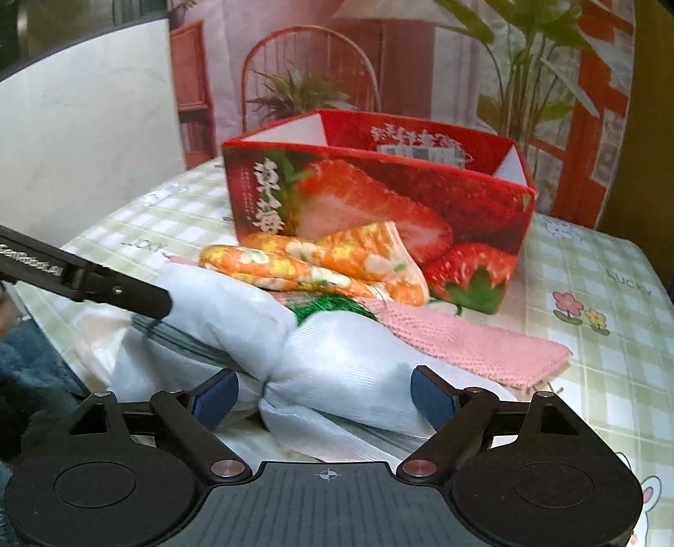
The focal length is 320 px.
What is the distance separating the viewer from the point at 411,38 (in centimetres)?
51.5

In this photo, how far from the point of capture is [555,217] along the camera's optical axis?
0.55m

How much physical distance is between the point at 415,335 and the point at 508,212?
123 mm

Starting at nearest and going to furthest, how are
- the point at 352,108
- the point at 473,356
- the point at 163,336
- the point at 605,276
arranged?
1. the point at 163,336
2. the point at 473,356
3. the point at 605,276
4. the point at 352,108

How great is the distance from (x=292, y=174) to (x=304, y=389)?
21.2 cm

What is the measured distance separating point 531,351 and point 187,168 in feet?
3.88

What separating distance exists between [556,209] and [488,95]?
26.0 cm

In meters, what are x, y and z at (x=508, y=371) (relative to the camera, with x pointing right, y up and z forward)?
(0.133, -0.073, 0.217)

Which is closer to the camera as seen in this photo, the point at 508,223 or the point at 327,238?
the point at 508,223

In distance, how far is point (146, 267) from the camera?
0.36 meters

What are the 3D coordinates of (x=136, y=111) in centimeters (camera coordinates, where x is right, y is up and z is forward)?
(-73.2, 61.9, 93.5)

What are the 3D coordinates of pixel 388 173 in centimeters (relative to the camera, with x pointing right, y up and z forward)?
(4.2, 8.3, 25.9)

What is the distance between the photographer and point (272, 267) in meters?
0.25

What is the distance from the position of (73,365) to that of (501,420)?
34.6 centimetres

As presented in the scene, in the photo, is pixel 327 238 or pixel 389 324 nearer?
pixel 389 324

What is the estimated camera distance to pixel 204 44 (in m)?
0.74

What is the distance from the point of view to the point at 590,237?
0.44 m

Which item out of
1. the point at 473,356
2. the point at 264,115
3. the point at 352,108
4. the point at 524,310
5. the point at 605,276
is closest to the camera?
the point at 473,356

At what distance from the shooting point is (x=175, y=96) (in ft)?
2.96

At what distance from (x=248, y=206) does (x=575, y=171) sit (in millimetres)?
586

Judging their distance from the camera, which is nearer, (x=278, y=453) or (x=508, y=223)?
(x=278, y=453)

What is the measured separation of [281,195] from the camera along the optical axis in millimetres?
320

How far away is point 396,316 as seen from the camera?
253 mm
